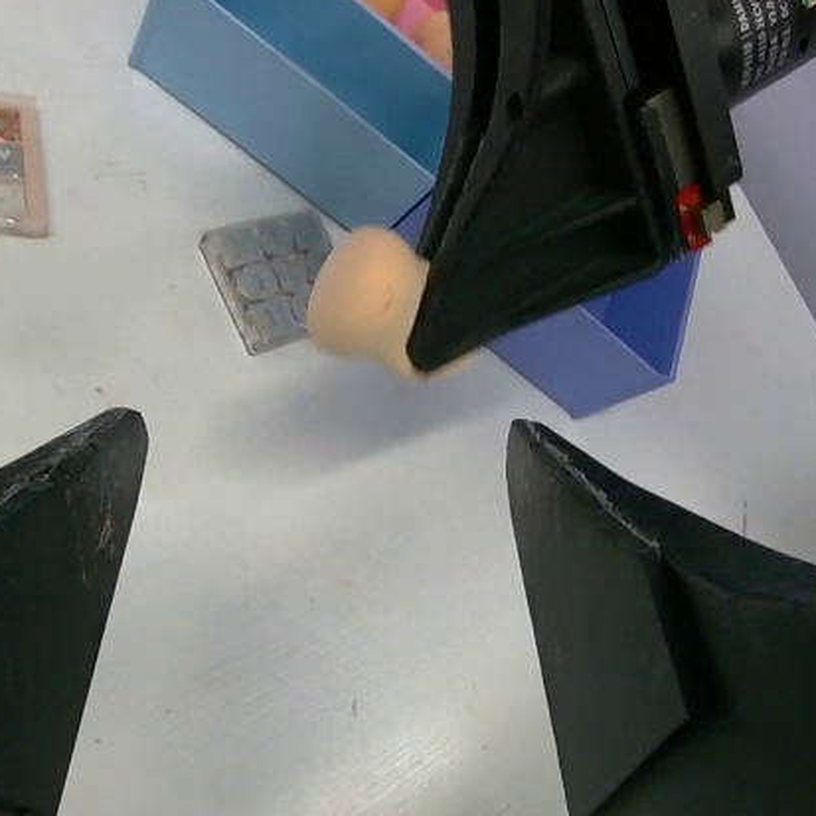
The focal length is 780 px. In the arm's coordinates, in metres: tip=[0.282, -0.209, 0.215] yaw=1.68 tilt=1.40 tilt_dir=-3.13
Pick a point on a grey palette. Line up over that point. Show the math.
Grey palette: pixel (269, 277)
Where the gripper would land: (85, 601)
Gap right in the picture ~ 0.061 m
Gap up in the picture ~ 0.161 m
Picture right, in the arm's axes = (cos(yaw), sin(yaw)) = (cos(1.68), sin(1.68)) = (-0.109, 0.994)
Picture up, in the arm's axes = (-sin(yaw), cos(yaw)) = (-0.994, -0.109)
Move = gap right * picture right + gap up * picture up = 0.061 * (-0.109, 0.994) + 0.161 * (-0.994, -0.109) = (-0.167, 0.043) m
Target = tip + move = (0.282, -0.209) + (-0.167, 0.043) = (0.115, -0.166) m
Length of the move = sqrt((-0.167)**2 + 0.043**2) = 0.172 m
Already lined up (within 0.02 m)? 0.172 >= 0.02, so no
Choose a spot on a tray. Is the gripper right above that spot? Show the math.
Tray: pixel (238, 66)
Where the gripper would land: (85, 601)
Gap right in the picture ~ 0.019 m
Gap up in the picture ~ 0.248 m
Picture right, in the arm's axes = (cos(yaw), sin(yaw)) = (cos(1.68), sin(1.68)) = (-0.109, 0.994)
Picture up, in the arm's axes = (-sin(yaw), cos(yaw)) = (-0.994, -0.109)
Move = gap right * picture right + gap up * picture up = 0.019 * (-0.109, 0.994) + 0.248 * (-0.994, -0.109) = (-0.249, -0.008) m
Target = tip + move = (0.282, -0.209) + (-0.249, -0.008) = (0.033, -0.217) m
Length of the move = sqrt((-0.249)**2 + (-0.008)**2) = 0.249 m
Lined up (within 0.02 m)? 0.249 >= 0.02, so no
